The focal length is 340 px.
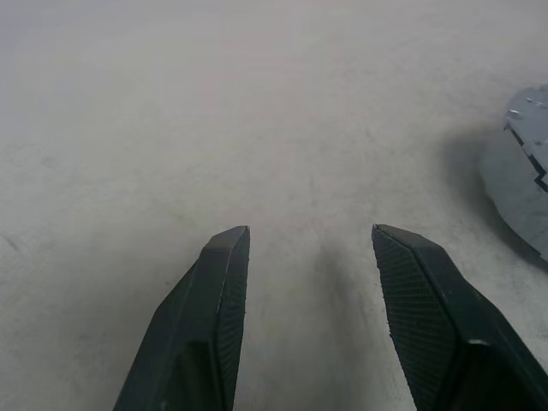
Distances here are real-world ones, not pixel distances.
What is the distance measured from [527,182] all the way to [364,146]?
0.228ft

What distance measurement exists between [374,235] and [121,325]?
0.280 ft

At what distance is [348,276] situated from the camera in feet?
0.403

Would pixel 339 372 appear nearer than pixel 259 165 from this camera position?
Yes

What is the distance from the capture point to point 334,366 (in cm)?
10.3

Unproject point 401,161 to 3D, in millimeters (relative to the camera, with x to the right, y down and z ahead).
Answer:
(60, -22, 161)

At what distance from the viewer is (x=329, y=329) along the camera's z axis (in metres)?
0.110

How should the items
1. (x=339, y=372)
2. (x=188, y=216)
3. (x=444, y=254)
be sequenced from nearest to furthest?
(x=444, y=254) < (x=339, y=372) < (x=188, y=216)

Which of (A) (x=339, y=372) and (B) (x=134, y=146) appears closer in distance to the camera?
(A) (x=339, y=372)

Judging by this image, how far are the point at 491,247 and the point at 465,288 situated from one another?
8.3 cm

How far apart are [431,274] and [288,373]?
5.6 centimetres

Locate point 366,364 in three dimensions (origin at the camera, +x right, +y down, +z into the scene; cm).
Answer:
(2.8, 4.9, 10.4)

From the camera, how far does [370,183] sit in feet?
0.498

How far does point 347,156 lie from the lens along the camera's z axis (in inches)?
6.40

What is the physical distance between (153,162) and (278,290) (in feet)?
0.276

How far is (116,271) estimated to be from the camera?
11.9 cm

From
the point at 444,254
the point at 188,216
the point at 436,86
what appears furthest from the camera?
the point at 436,86

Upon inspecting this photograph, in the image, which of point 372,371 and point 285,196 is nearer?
point 372,371

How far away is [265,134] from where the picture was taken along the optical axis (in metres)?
0.171

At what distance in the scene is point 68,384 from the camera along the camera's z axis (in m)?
0.095

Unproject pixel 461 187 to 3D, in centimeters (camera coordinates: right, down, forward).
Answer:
(8.5, -0.9, 15.2)

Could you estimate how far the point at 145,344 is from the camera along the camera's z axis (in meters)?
0.061

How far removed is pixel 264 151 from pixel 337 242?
5.9cm
